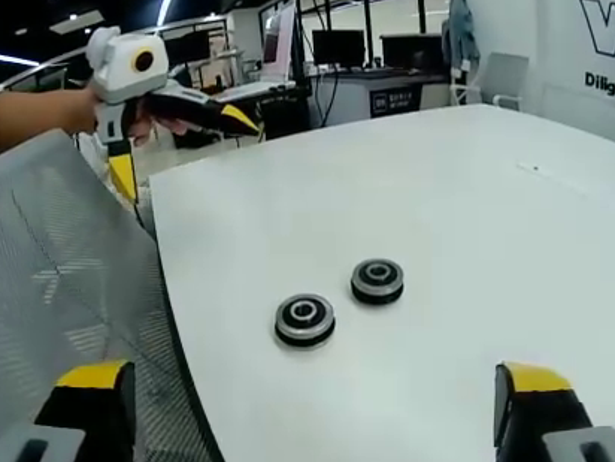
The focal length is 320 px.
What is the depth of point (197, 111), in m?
0.292
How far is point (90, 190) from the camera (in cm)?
28.5
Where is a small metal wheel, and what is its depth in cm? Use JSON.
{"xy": [305, 316], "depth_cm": 22.0}
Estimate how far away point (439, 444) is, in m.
0.135
